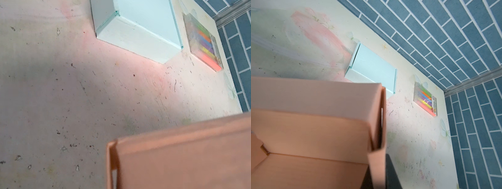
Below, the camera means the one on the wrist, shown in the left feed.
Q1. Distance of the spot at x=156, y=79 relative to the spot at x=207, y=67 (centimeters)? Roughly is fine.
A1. 26 cm

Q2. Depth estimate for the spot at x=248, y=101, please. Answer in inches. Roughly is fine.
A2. 28 in

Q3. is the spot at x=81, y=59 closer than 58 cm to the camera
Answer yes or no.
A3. yes

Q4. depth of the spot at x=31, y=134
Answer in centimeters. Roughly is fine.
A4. 17 cm

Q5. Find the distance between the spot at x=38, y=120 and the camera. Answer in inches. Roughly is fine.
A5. 7 in

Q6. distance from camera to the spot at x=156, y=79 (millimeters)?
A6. 338 mm

